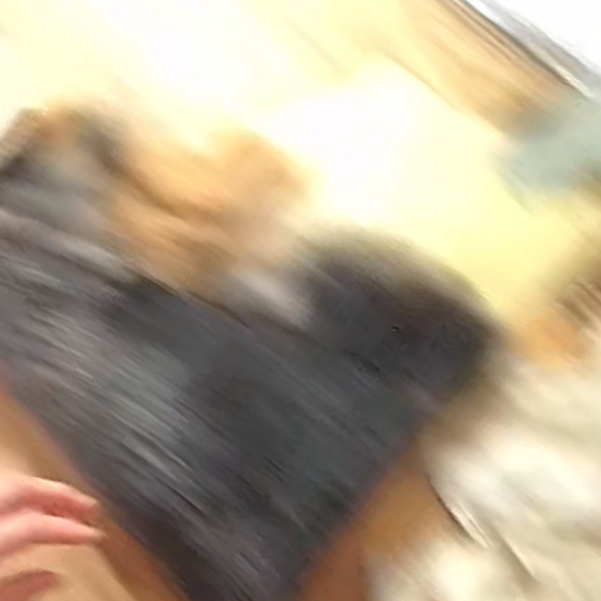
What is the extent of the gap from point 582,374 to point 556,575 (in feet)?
0.562

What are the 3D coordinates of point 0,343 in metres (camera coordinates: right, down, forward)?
(-0.234, 0.034, 0.442)

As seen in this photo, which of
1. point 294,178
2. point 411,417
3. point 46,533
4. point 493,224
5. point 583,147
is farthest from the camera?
point 583,147

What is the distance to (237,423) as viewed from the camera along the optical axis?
1.441 ft

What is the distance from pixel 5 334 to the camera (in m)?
0.441

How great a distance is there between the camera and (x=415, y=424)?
1.548 feet

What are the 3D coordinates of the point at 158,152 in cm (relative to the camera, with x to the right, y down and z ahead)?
(-11.9, -11.9, 50.5)

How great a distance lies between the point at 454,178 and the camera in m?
0.607

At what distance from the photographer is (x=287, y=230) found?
52.0 cm

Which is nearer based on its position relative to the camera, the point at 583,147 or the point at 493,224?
the point at 493,224

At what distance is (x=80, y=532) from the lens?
352 mm

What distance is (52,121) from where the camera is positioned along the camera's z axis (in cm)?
48.1

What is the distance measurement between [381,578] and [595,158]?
43.8 centimetres

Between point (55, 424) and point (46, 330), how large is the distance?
73 mm

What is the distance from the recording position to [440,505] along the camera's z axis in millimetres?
481

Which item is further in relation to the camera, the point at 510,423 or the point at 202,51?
the point at 202,51

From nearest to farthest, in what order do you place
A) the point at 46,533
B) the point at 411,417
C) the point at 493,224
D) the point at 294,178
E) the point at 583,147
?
the point at 46,533 → the point at 411,417 → the point at 294,178 → the point at 493,224 → the point at 583,147

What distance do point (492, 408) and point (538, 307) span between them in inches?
4.12

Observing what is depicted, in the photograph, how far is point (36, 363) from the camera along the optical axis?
17.44 inches

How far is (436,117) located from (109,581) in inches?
20.19

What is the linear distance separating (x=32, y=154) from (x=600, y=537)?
1.688 feet

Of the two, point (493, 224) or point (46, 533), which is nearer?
point (46, 533)

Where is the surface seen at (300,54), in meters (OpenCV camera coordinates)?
(-0.007, -0.232, 0.629)
